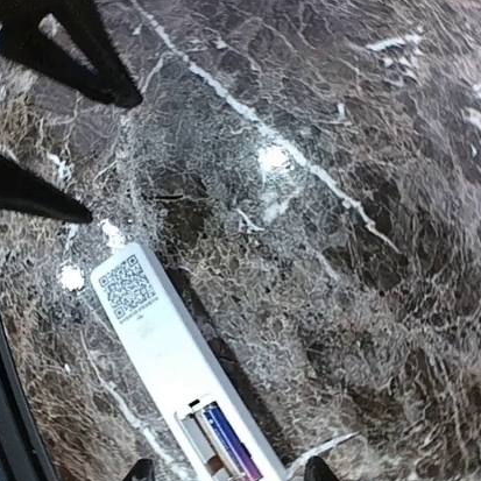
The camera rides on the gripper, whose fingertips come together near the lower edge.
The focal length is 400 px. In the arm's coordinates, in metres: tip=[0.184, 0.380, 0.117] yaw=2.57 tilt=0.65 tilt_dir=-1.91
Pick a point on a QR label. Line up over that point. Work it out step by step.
QR label: pixel (126, 284)
Going straight down, the gripper lands at: (266, 410)
Error right in the image ≈ -0.070 m
Error up in the image ≈ 0.064 m
Image right, in the arm's axes = (cos(yaw), sin(yaw)) = (cos(2.57), sin(2.57)) = (-0.841, 0.541)
Image up, in the arm's axes = (-sin(yaw), cos(yaw)) = (-0.541, -0.841)
Move = error right × image right + error up × image up = -0.070 × (-0.841, 0.541) + 0.064 × (-0.541, -0.841) = (0.024, -0.092) m
Target = tip + move = (0.184, 0.380) + (0.024, -0.092) = (0.208, 0.288) m
Length of the move = √(0.024² + (-0.092)²) = 0.095 m
Lined up before the move (within 0.02 m)? 0.095 ≥ 0.02, so no
